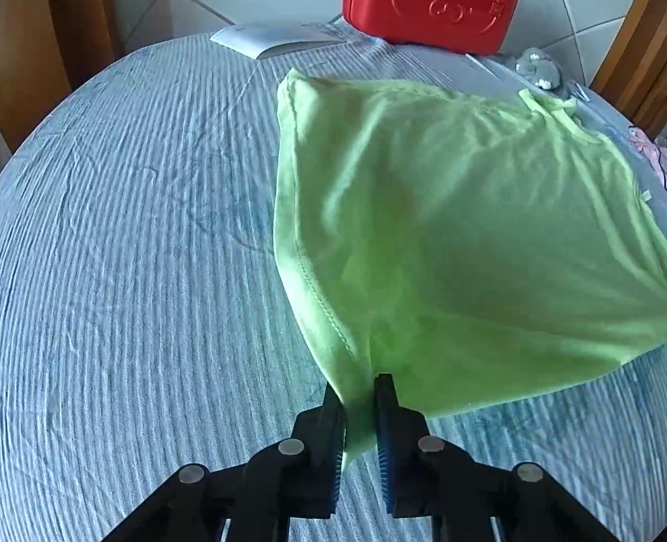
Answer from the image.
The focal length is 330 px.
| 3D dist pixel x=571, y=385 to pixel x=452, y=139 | 0.255 meters |
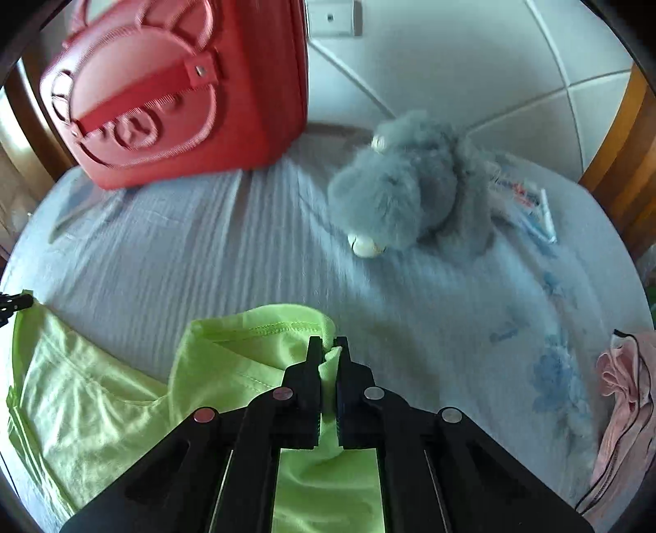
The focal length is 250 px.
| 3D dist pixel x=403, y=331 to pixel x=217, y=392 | 0.121 meters |
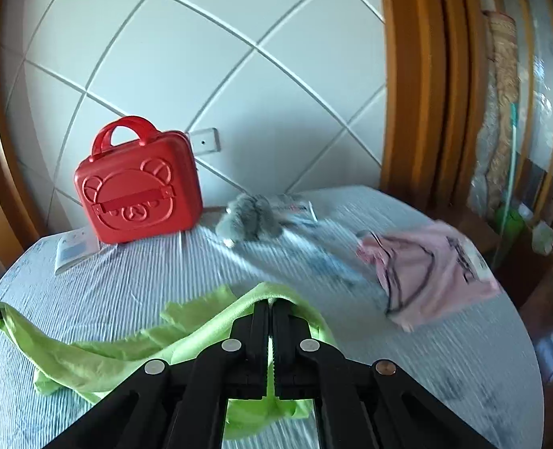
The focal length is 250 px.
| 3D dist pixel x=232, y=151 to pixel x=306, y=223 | 0.406 meters |
